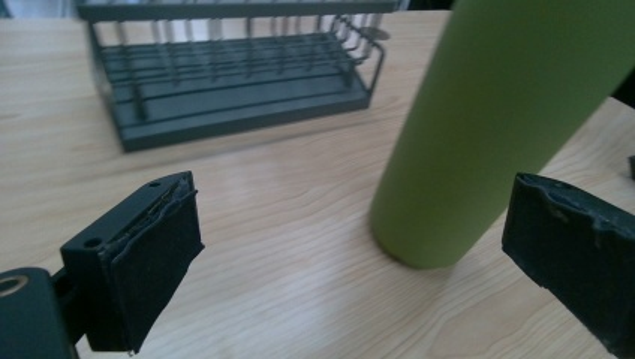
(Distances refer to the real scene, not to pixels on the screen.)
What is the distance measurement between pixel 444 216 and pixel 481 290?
0.249 ft

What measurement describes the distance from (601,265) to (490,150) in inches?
3.76

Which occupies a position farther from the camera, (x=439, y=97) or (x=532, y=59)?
(x=439, y=97)

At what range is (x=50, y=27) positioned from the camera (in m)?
0.37

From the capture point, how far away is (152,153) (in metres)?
0.26

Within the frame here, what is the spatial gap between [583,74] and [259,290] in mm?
190

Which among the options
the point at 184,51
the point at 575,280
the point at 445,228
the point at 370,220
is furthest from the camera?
the point at 184,51

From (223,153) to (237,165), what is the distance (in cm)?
1.9

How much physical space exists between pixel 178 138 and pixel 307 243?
14.2 centimetres

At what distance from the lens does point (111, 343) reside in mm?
64

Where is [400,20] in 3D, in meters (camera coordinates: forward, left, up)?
(0.575, -0.147, 0.284)

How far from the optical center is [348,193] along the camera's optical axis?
26.5 cm

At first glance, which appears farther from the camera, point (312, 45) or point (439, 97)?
point (312, 45)

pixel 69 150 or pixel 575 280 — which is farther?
pixel 69 150

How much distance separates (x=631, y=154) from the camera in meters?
0.38

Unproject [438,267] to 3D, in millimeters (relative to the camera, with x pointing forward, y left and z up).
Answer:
(223, -83, -60)

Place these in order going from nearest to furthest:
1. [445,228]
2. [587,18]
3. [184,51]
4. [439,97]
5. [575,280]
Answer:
[575,280] < [587,18] < [439,97] < [445,228] < [184,51]

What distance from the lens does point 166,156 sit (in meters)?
0.26

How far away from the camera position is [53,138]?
25.9 cm

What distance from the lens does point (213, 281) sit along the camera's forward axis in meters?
0.20

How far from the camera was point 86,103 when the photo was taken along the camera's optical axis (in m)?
0.29

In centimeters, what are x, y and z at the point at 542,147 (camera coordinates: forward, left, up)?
(14.8, -10.4, 1.5)

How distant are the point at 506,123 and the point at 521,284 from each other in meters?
0.15
